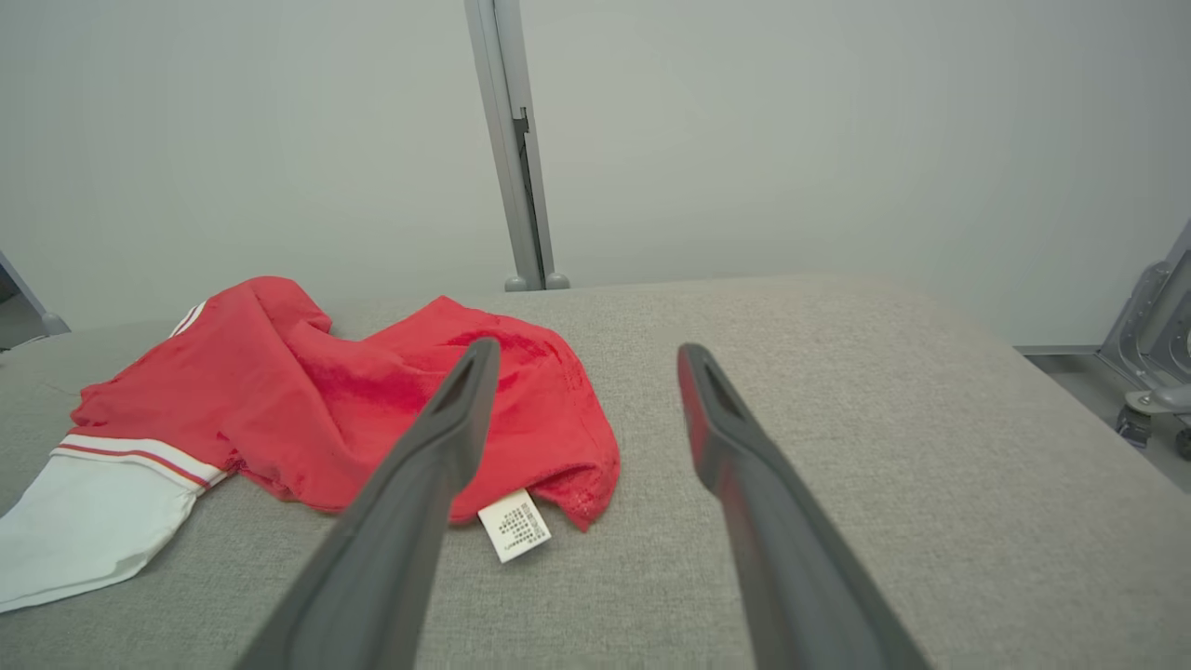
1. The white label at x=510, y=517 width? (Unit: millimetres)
25 millimetres.
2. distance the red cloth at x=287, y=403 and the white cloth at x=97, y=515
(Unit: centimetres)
13.3 centimetres.
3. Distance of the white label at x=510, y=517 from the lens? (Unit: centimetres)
22.2 centimetres.
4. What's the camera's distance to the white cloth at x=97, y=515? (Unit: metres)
0.254 metres.
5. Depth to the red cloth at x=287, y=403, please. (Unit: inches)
10.5 inches.
